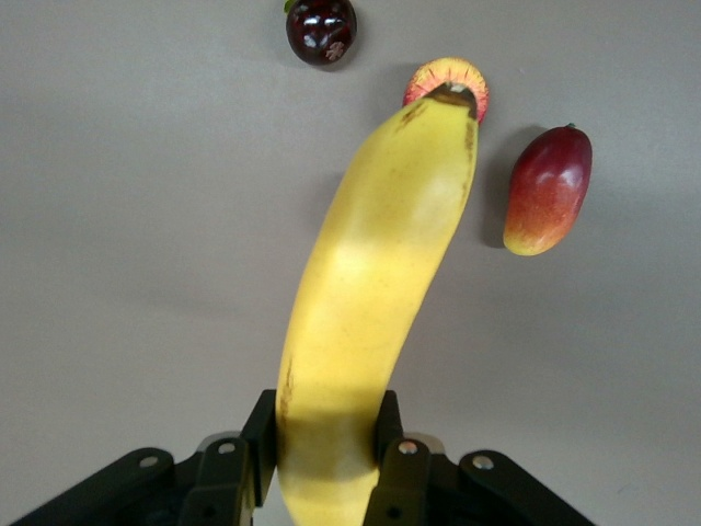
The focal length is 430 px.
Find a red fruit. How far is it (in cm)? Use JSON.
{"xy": [551, 172], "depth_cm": 36.8}
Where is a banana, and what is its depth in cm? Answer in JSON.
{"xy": [395, 213], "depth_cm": 11.2}
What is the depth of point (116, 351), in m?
0.507
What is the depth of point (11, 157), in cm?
44.3
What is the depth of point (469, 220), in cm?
44.0
